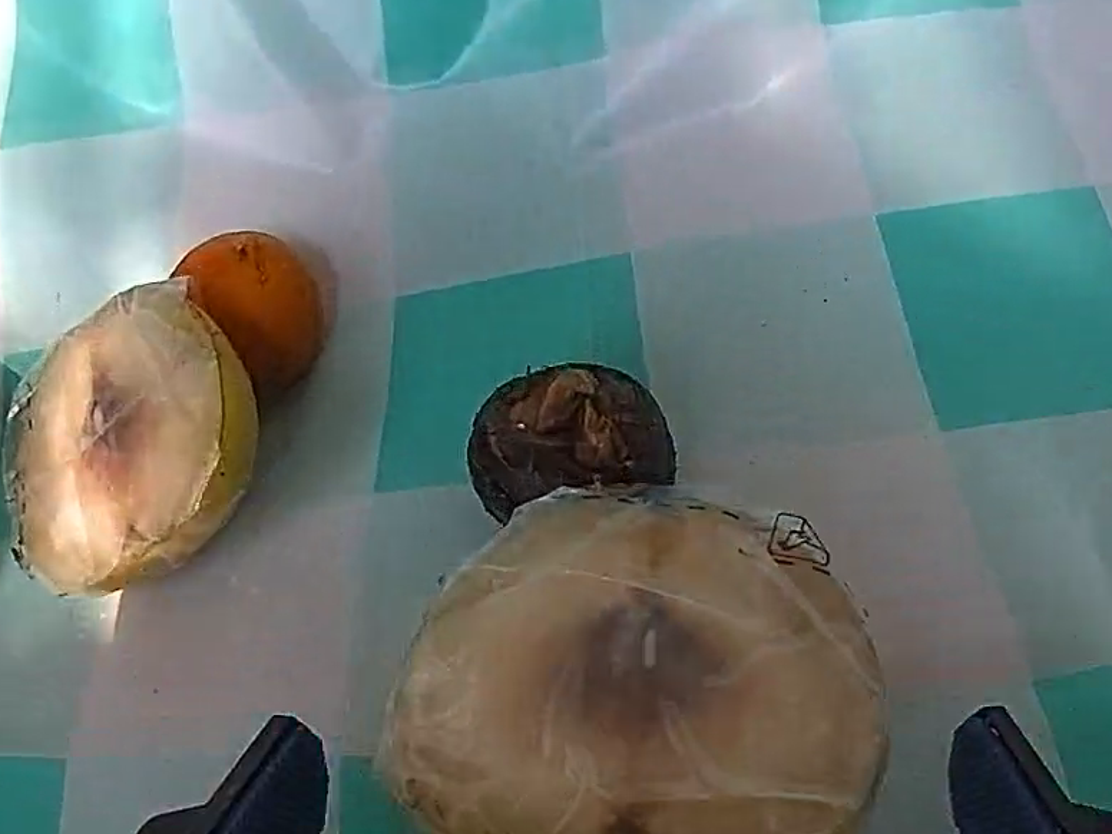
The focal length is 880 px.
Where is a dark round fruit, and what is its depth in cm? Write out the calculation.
Pixel: (572, 442)
Edges: (466, 458), (662, 413)
Size in pixels = sqrt((662 - 466)^2 + (458 - 413)^2) = 201 px
Real size: about 3.5 cm
Depth = focal length * real size / size in pixels = 880 * 3.5 / 201 = 15.3 cm
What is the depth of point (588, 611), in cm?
10.8
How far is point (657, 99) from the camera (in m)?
0.203
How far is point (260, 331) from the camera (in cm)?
17.0
